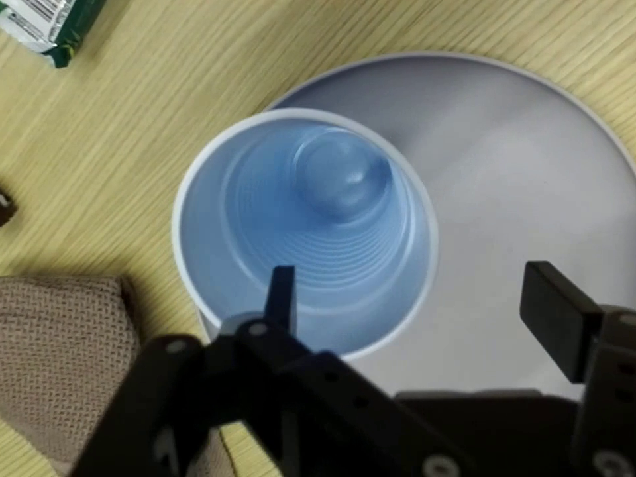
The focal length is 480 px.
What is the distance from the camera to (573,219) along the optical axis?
0.881ft

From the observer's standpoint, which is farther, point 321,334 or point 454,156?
point 454,156

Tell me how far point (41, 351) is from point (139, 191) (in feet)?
0.38

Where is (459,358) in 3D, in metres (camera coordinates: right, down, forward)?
(0.090, 0.076, 0.309)

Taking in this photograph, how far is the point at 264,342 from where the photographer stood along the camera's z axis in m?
0.11

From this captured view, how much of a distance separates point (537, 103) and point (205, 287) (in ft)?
0.62

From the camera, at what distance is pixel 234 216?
20.6 centimetres

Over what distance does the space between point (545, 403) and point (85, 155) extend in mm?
284

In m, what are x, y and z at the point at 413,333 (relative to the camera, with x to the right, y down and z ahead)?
(0.060, 0.060, 0.307)

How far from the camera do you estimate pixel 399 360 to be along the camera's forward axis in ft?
1.03

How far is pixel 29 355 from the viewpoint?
30.3 cm

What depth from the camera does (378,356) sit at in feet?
1.03

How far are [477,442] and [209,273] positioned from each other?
0.405 ft

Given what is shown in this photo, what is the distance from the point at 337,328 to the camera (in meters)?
0.19

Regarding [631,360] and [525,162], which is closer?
[631,360]

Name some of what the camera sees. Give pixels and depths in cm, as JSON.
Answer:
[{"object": "blue cup", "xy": [309, 234], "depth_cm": 26.4}, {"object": "towel", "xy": [52, 358], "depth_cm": 30.5}]

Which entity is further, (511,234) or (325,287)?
(511,234)

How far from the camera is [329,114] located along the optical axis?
15.0 cm
